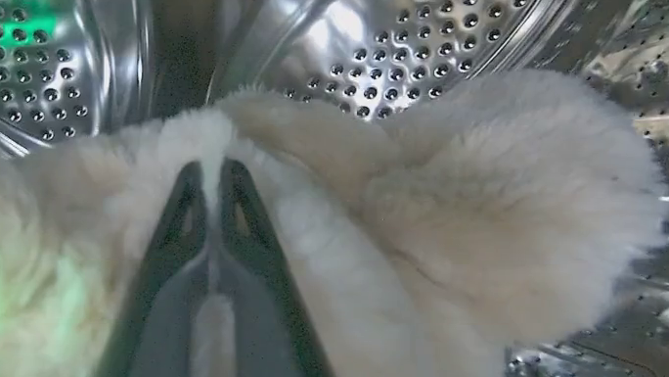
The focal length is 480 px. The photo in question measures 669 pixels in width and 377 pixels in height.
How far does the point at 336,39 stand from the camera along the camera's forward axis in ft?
1.140

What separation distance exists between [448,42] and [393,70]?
1.63 inches

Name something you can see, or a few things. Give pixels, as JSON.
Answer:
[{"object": "fluffy cream plush toy", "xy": [463, 217]}]

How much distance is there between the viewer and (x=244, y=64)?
0.334m

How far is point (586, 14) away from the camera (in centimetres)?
33.6

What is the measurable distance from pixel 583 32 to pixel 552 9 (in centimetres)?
2.5

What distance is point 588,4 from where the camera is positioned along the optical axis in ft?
1.097

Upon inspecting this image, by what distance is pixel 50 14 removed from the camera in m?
0.284

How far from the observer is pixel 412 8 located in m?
0.345

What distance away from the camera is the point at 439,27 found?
35.2 centimetres

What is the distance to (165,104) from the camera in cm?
33.1

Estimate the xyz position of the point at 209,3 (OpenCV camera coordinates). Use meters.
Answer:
(-0.083, -0.124, 0.303)

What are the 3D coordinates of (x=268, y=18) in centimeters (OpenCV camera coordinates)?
(-4.5, -11.8, 32.3)
